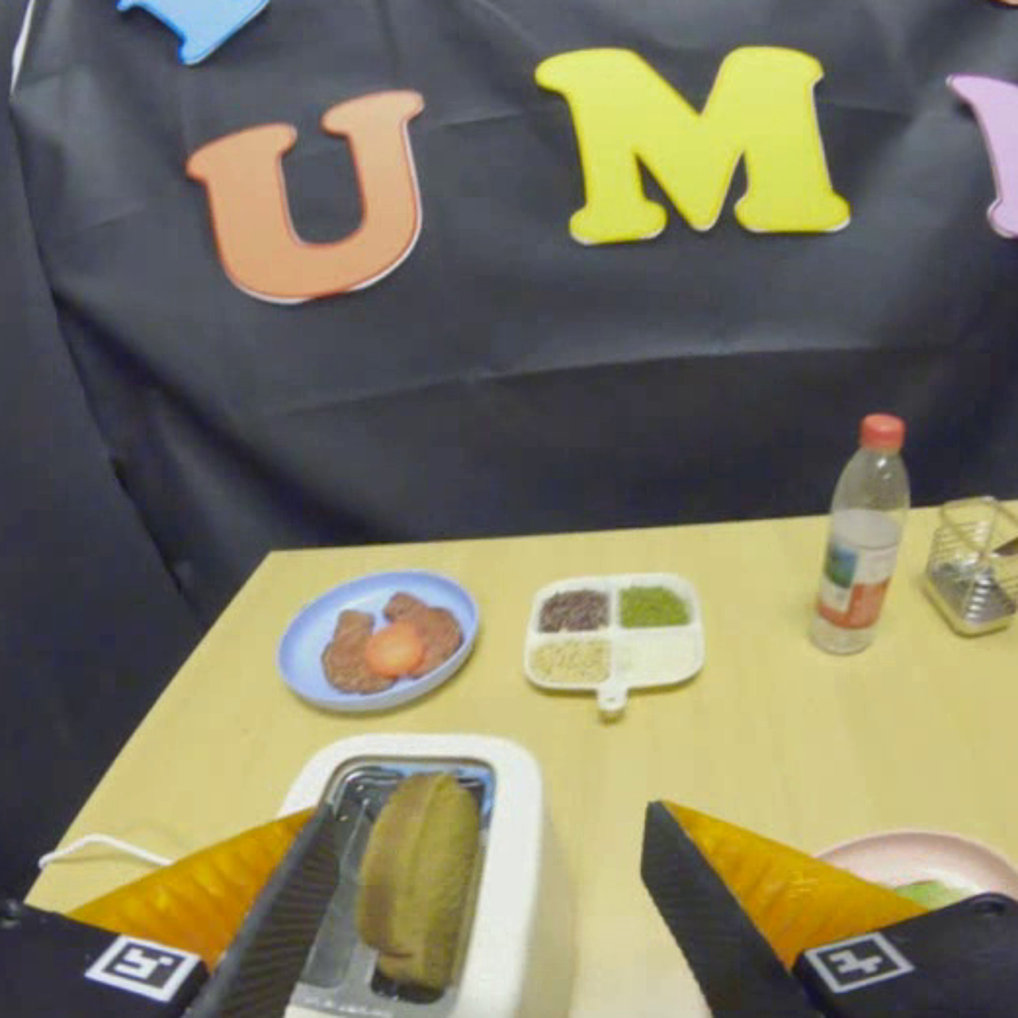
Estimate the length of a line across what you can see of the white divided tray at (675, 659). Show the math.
Actual span ≈ 16.1 cm
Edge pixels: (524, 650), (704, 638)
Span in the image = √((704 − 524)² + (650 − 638)²) = 180 px
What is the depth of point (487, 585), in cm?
68.9
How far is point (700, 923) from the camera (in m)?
0.096
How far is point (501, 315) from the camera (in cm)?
73.9
